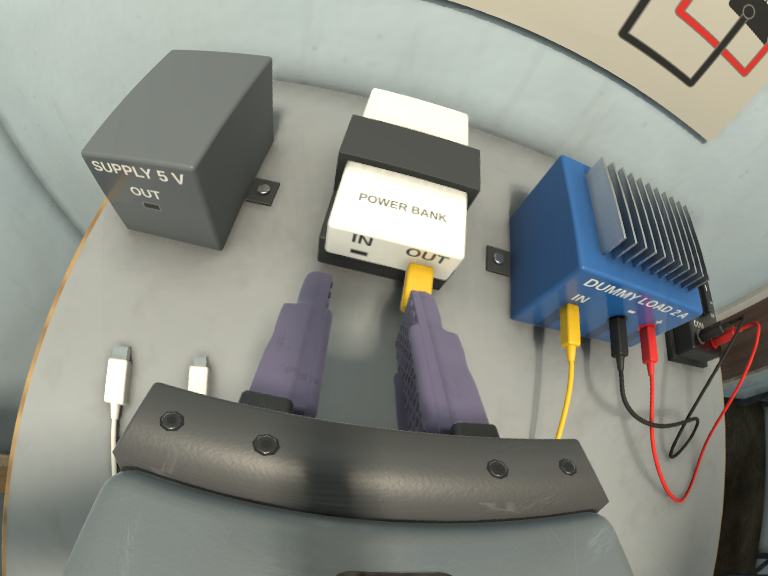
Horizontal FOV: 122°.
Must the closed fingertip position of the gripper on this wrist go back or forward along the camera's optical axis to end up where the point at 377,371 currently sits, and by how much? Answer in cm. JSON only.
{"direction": "forward", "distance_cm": 7.8}

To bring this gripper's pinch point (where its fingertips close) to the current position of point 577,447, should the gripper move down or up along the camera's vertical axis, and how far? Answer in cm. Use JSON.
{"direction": "down", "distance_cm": 2.7}

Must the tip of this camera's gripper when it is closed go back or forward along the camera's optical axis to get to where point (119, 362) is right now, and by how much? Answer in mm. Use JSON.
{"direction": "forward", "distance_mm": 34}

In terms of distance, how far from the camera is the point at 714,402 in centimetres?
28.2

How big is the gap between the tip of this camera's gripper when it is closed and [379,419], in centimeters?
9.9

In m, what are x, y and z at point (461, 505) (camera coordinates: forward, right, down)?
(0.053, 0.013, 0.037)

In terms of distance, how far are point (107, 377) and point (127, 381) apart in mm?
15

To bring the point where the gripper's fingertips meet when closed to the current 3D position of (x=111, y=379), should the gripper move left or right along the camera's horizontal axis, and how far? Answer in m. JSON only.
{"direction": "left", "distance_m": 0.168}

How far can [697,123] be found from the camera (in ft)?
0.845

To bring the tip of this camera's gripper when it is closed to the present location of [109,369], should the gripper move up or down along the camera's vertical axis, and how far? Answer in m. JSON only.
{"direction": "down", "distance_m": 0.044}

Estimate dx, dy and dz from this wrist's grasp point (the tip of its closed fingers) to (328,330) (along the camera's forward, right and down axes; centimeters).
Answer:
(-4.2, -0.9, 0.4)

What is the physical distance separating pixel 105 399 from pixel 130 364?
30 millimetres

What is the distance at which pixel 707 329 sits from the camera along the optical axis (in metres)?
0.257

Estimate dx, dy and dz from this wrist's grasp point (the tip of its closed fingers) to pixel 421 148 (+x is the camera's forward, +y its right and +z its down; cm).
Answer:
(7.0, 3.2, -10.1)

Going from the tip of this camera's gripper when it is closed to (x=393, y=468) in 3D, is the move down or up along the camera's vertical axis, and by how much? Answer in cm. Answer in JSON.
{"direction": "down", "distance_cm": 2.2}

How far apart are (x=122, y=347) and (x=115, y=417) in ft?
0.154

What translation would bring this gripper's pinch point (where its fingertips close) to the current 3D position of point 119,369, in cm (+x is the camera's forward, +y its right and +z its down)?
(3.2, -16.3, 4.3)

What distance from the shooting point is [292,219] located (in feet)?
0.869

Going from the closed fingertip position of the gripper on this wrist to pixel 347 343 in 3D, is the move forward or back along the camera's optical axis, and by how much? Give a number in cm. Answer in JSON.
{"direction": "forward", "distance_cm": 8.2}

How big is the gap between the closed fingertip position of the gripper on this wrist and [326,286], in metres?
0.026
